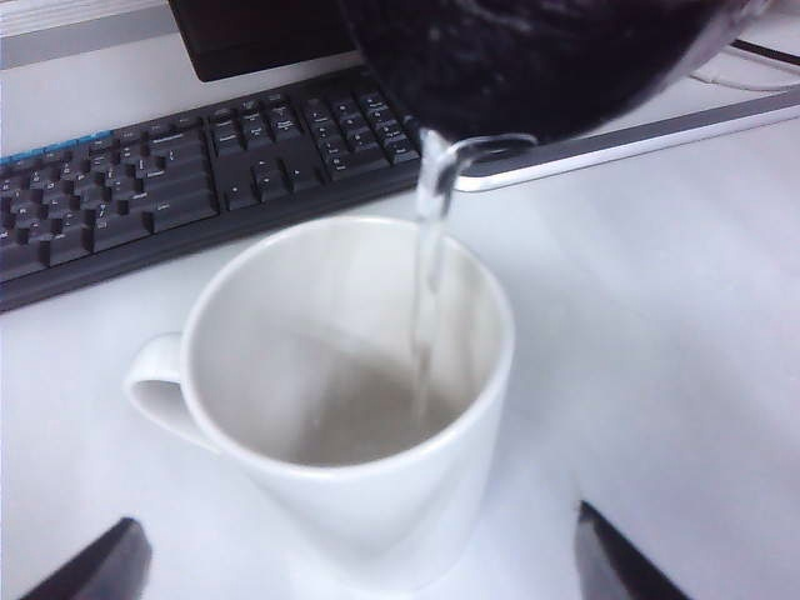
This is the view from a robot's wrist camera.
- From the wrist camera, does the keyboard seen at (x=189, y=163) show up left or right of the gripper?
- Left
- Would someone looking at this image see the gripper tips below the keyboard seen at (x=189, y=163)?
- Yes
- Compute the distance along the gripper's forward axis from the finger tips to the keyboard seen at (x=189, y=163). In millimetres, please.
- 293 millimetres
